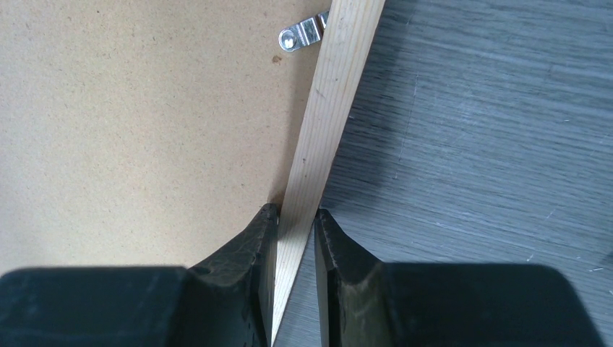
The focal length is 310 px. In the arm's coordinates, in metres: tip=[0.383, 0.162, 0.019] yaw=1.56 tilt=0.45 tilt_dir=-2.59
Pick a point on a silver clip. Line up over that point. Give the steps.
Silver clip: pixel (303, 34)
Going straight down, the gripper lands at: (296, 215)
Error right in the picture ≈ 0.004 m
Error up in the picture ≈ 0.079 m
Picture right, in the arm's axes = (cos(yaw), sin(yaw)) = (cos(1.56), sin(1.56)) = (0.011, 1.000)
Picture up, in the arm's axes = (-sin(yaw), cos(yaw)) = (-1.000, 0.011)
Move = error right × picture right + error up × picture up = 0.004 × (0.011, 1.000) + 0.079 × (-1.000, 0.011) = (-0.079, 0.005) m
New position = tip + move = (0.383, 0.162) + (-0.079, 0.005) = (0.304, 0.167) m
Distance to move = √((-0.079)² + 0.005²) = 0.079 m
Lined up before the move (within 0.02 m)? 0.079 ≥ 0.02, so no
